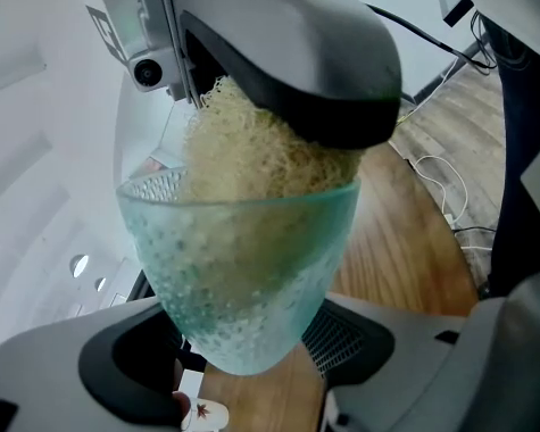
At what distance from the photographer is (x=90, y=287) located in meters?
2.957

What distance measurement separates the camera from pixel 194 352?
17.91 inches

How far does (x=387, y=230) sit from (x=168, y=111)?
168.24 inches

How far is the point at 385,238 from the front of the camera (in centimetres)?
26.4

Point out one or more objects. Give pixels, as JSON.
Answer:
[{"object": "cup", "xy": [241, 279]}]

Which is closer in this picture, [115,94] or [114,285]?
[115,94]

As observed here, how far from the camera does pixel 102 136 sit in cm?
137.3

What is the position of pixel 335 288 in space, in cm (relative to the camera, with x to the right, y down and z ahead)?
(11.8, 12.5, 29.0)

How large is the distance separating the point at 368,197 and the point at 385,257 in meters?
0.130

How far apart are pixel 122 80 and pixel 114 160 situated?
3.821 ft

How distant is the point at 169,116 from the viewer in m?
3.041

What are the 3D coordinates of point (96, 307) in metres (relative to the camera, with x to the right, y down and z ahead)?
(-4.864, 2.788, 3.070)

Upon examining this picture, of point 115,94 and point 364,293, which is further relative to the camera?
point 115,94

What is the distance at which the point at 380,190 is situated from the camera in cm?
31.7

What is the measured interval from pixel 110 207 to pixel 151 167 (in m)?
1.329

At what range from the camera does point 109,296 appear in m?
3.505

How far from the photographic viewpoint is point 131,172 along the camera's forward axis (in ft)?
9.149
